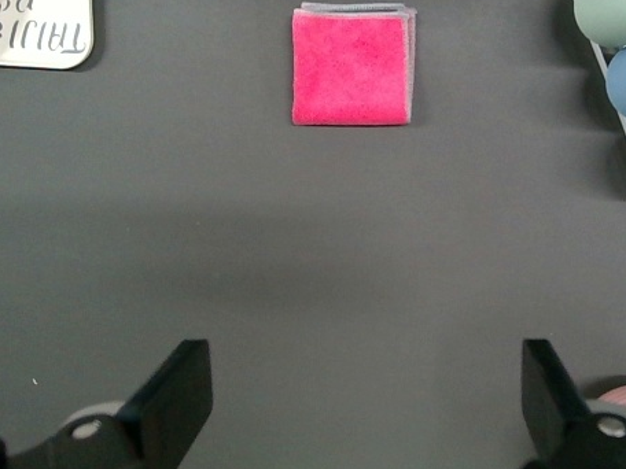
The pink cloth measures 0.118 m across.
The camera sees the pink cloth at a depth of 0.531 m.
